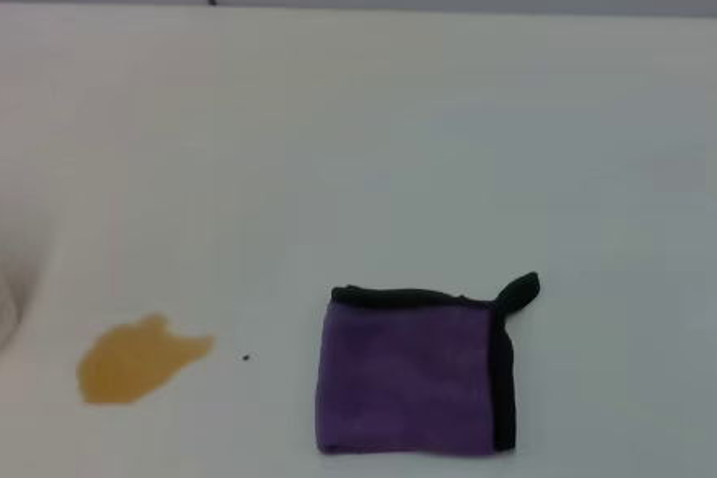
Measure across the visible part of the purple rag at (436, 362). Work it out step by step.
Real size: about 11.1 cm
Edges: (320, 360), (510, 364)
Apparent size = sqrt((510 - 320)^2 + (364 - 360)^2) = 190 px
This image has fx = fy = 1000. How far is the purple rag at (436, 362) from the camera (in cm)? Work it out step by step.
Distance = focal length * real size / apparent size = 1000 * 11.1 / 190 = 58.4 cm
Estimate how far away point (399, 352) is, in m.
0.584
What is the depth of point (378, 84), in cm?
72.7
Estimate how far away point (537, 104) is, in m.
0.715
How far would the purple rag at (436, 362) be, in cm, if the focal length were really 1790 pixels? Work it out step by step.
Distance = focal length * real size / apparent size = 1790 * 11.1 / 190 = 104.6 cm
